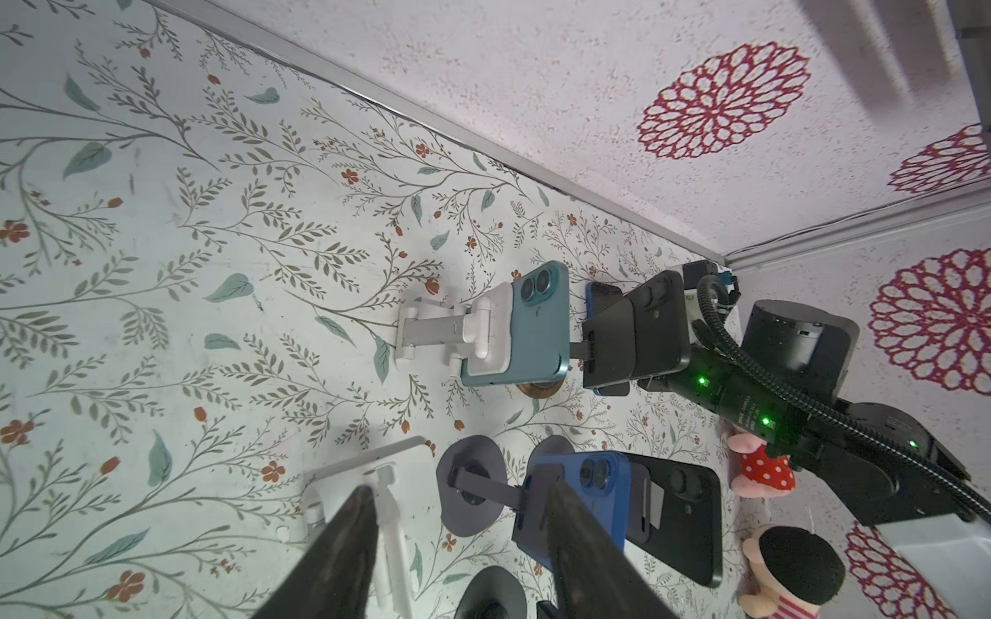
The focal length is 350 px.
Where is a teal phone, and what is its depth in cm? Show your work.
Position in the image: (538, 319)
Opposite edges: (515, 281), (515, 383)
Span in pixels = 383 - 281 = 102 px
Real span ≈ 6.9 cm
Distance from the camera = focal length · real span / span in pixels = 350 · 6.9 / 102 = 23.7 cm
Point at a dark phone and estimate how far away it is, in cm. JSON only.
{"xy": [683, 542], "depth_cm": 25.1}
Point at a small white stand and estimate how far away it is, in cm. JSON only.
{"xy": [462, 331], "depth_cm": 27.5}
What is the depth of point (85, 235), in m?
0.231
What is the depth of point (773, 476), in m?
0.550
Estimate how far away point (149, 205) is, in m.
0.252
